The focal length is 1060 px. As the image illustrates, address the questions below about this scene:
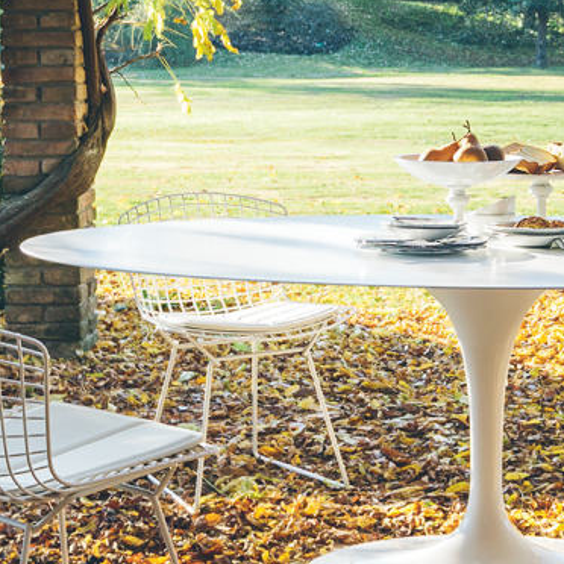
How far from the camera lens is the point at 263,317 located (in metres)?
3.02

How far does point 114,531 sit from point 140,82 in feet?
47.5

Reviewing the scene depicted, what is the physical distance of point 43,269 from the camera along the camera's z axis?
4.33 m

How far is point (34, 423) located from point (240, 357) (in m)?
0.98

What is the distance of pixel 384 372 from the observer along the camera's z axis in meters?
4.39

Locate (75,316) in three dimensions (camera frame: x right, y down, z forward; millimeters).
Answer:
(-856, 141, 4365)

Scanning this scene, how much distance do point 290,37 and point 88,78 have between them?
15449mm

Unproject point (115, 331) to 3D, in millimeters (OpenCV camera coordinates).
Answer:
(-768, 228, 4888)

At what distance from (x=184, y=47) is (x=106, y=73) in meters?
13.6

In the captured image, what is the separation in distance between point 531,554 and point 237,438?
1295mm

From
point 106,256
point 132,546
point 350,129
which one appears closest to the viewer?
point 106,256

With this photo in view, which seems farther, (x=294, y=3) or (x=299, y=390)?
(x=294, y=3)

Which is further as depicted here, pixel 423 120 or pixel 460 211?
pixel 423 120

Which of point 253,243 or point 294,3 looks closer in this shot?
point 253,243

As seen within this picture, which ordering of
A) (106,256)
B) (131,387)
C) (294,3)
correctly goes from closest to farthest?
(106,256) → (131,387) → (294,3)

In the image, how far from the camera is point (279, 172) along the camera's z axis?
1062cm

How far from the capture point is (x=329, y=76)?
17.7 m

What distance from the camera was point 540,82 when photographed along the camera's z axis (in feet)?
57.0

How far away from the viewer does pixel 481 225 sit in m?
2.52

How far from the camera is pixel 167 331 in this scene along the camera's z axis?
292 cm

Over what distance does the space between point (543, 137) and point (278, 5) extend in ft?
25.6

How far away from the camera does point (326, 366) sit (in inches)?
175

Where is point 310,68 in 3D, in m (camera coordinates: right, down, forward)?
(0.48, -3.67, 18.29)
